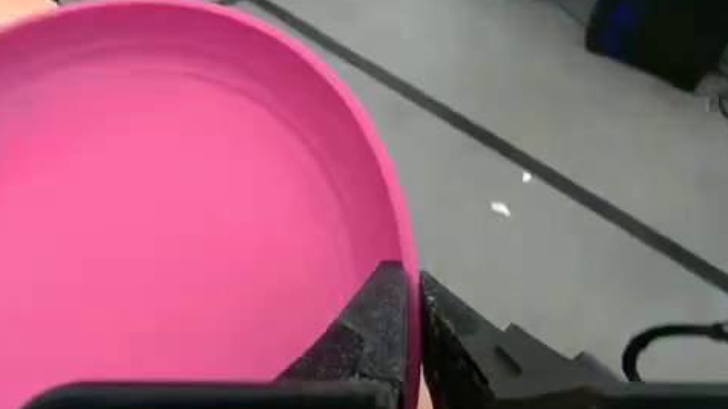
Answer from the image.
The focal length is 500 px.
Checking: how far is the spot at pixel (258,146) from the spot at pixel (534,75) in feet? Tell me briefly. -> 6.1 ft
I want to know how far the spot at pixel (540,274) is from the camera. Answer in feet. Tell me briefly. -> 4.4 ft, roughly.
Checking: how far is the spot at pixel (172,365) from my camera right now in feet? Answer in a sentence. -> It's about 0.5 ft away.
The spot at pixel (258,146) is how far from the camera in feet? Tell me briefly. -> About 0.5 ft from the camera.
